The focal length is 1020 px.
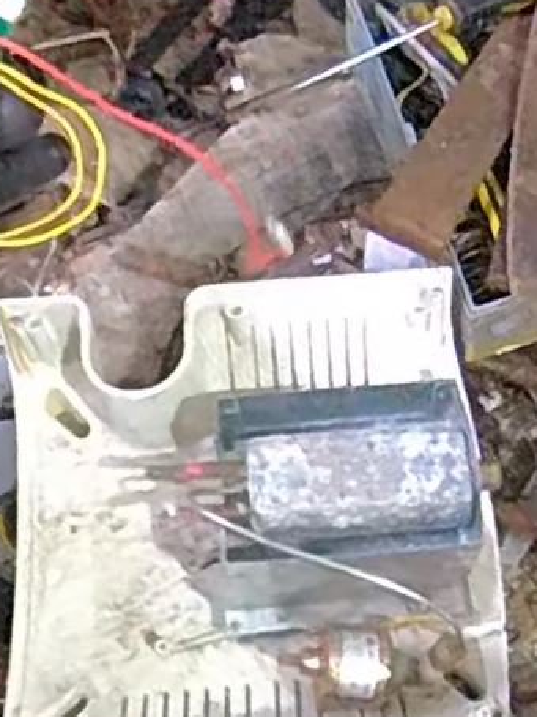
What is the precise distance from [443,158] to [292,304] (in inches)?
4.23

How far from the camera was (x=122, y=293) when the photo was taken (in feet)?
1.786

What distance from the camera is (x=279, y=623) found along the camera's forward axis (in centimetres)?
44.5

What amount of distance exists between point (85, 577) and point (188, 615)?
5.3 cm

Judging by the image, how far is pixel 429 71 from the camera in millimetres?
550

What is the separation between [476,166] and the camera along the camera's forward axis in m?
0.497

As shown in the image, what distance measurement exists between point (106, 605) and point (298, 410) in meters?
0.137

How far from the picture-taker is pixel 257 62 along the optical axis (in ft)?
3.539

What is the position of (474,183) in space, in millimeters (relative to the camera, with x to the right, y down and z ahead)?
(102, -86, 498)

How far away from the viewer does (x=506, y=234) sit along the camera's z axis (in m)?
0.472

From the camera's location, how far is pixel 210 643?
1.506 ft

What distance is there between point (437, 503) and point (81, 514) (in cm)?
18.5

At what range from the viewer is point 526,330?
492mm

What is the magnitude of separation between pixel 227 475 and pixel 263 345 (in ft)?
0.284

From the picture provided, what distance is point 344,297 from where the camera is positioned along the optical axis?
1.547 feet

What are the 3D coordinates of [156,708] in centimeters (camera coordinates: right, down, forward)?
(-4.8, 15.1, 43.9)

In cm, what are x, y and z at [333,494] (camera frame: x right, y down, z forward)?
(2.6, 5.3, 39.7)

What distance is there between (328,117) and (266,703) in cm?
32.6

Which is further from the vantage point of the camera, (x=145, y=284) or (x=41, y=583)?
(x=145, y=284)
